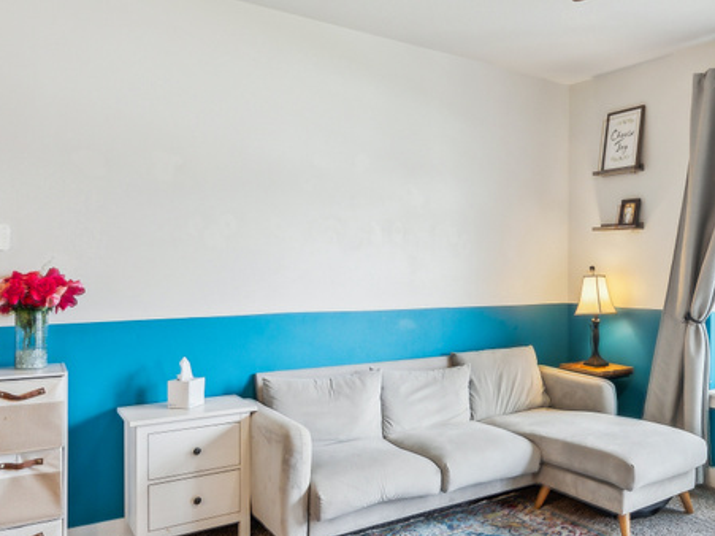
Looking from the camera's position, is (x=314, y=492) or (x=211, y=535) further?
(x=211, y=535)

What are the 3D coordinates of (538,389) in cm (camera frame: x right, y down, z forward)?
(124, 82, 413)

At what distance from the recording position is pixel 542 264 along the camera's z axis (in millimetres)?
4712

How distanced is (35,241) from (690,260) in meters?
3.47

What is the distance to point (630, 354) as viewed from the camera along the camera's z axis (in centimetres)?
420

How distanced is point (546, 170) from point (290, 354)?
235 centimetres

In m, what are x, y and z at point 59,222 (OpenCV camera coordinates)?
(-1.31, -0.21, 3.41)

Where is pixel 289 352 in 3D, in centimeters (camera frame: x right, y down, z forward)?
(-33, 49, 386)

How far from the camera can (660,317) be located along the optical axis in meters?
3.96

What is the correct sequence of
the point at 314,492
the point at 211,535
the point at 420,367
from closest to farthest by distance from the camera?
the point at 314,492 → the point at 211,535 → the point at 420,367

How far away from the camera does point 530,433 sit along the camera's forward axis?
11.3ft

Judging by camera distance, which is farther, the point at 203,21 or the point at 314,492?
the point at 203,21

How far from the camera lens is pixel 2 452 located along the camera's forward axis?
9.69 ft

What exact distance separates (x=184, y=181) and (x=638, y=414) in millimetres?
3191

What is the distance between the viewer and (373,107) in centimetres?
409

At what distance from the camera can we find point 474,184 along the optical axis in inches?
174

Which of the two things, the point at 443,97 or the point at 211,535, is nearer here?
the point at 211,535

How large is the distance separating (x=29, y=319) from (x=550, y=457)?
2539 millimetres

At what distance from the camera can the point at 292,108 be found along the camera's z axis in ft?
12.7

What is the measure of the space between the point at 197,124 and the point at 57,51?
2.13ft

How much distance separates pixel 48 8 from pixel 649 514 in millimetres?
3912

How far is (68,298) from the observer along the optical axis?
3.19 meters

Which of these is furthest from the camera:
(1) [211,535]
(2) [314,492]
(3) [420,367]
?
(3) [420,367]
